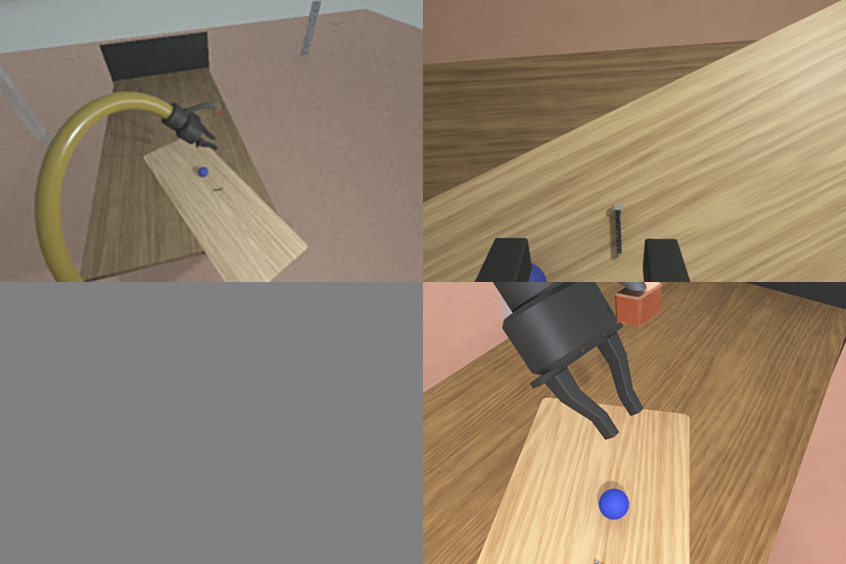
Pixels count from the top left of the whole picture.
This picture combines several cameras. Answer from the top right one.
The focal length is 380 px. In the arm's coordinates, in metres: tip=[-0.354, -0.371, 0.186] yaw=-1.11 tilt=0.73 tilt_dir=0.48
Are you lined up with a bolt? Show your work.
Bolt: at (618, 227)
Where the gripper would land if it went straight down: (606, 232)
Offset right in the image ≈ 0.011 m
Offset up in the image ≈ 0.005 m
Image right, in the arm's axes = (cos(yaw), sin(yaw)) = (cos(-1.11), sin(-1.11)) = (0.445, -0.896)
Image up, in the arm's axes = (-sin(yaw), cos(yaw)) = (0.896, 0.445)
Move = offset right × image right + offset up × image up = 0.011 × (0.445, -0.896) + 0.005 × (0.896, 0.445) = (0.009, -0.008) m
Goal = tip + move = (-0.354, -0.371) + (0.009, -0.008) = (-0.345, -0.379) m
Distance to move = √(0.009² + (-0.008)²) = 0.012 m
Lined up (within 0.02 m)? 0.012 < 0.02, so yes
